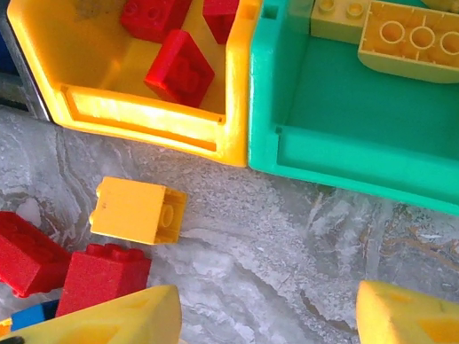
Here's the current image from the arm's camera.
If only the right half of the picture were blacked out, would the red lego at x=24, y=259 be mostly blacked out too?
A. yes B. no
B

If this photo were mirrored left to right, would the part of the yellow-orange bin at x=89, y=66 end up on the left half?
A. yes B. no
B

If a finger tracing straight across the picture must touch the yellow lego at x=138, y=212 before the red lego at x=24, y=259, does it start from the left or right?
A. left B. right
B

